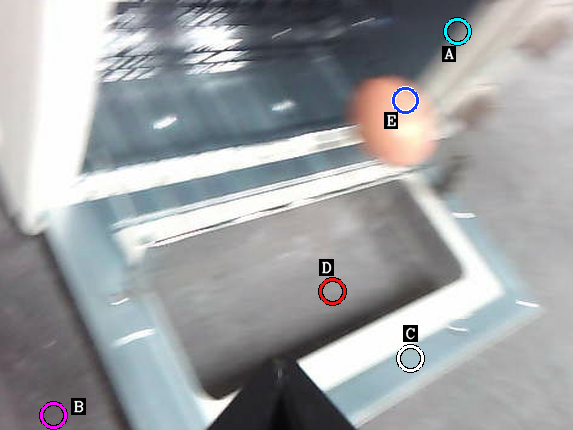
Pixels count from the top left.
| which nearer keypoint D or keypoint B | keypoint B |
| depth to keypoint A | 39.1 cm |
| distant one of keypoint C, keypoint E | keypoint E |
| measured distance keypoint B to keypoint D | 19.2 cm |
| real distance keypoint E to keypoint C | 17.0 cm |
